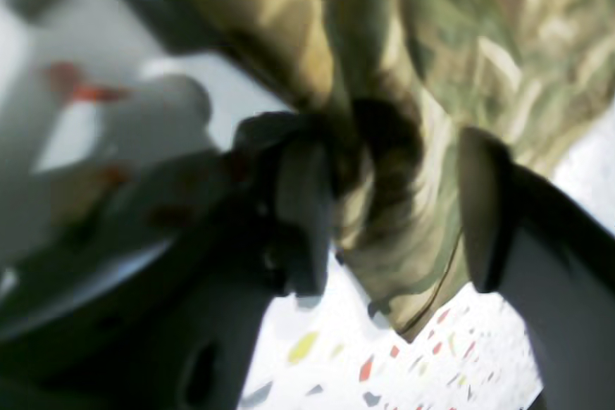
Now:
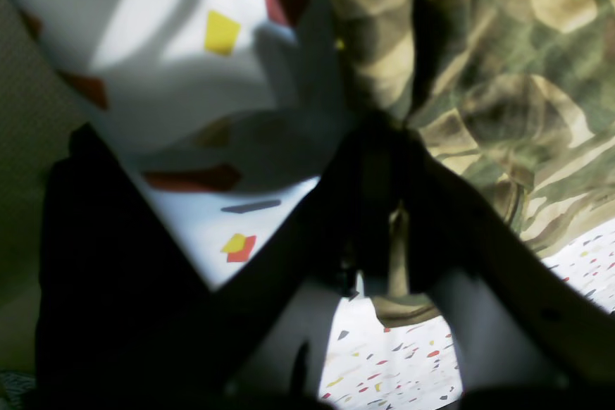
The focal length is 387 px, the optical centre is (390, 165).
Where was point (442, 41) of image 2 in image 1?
moved
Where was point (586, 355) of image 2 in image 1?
on the gripper
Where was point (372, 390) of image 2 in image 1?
out of view
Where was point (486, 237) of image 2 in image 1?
on the gripper
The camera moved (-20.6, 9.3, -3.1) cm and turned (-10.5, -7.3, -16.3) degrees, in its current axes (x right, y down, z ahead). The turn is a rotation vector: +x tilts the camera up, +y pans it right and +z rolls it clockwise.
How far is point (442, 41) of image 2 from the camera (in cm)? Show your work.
Match in image 1: it moved, so can't triangulate
Depth by eye ≈ 9.3 cm
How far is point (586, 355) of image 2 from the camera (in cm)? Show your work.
Match in image 1: it moves with the camera, so can't triangulate
Depth by eye ≈ 5.0 cm
